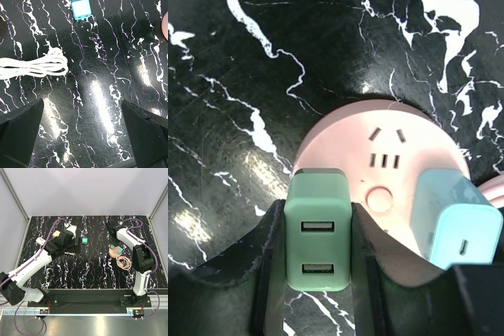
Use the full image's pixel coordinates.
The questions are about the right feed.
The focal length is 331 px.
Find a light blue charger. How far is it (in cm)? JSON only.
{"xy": [461, 230], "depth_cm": 14.1}
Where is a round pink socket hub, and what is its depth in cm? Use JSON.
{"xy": [388, 143], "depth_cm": 17.3}
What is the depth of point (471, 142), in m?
0.20
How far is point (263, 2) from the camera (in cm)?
17.5
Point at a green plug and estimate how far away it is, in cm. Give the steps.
Location: (318, 243)
Edge pixels: (318, 169), (318, 291)
Size in pixels = 291 - 169 = 122 px
Real size ≈ 4.9 cm
Depth = focal length · real size / size in pixels = 331 · 4.9 / 122 = 13.3 cm
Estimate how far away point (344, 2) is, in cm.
17.4
